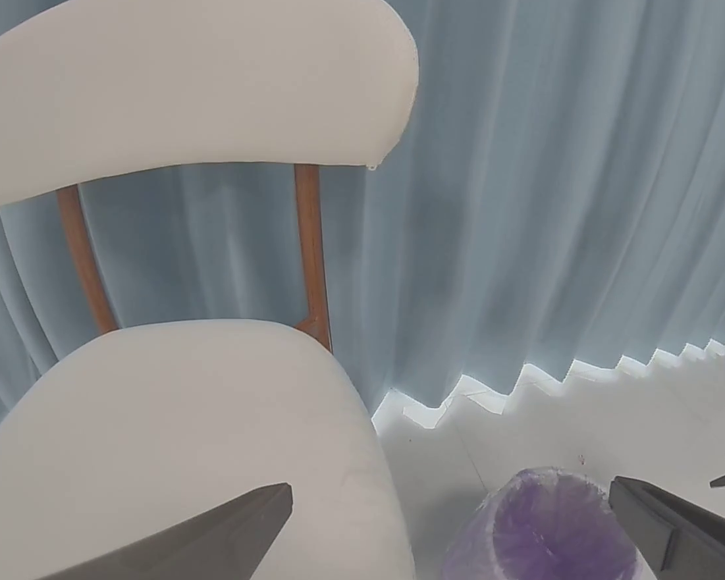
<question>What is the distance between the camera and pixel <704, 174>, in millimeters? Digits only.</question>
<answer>559</answer>
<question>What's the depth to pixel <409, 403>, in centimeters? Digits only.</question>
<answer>85.7</answer>
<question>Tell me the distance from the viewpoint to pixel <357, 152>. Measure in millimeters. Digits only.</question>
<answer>292</answer>
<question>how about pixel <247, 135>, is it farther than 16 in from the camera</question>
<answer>no</answer>
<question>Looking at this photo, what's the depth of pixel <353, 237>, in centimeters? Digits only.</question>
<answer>54.1</answer>
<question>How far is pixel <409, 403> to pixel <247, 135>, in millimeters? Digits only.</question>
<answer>731</answer>
